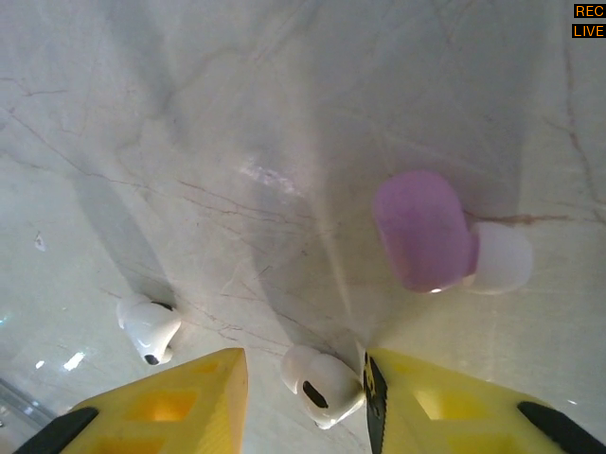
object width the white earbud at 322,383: 1.4 centimeters.
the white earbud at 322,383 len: 2.2 centimeters.
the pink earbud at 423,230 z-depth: 5.8 centimeters.
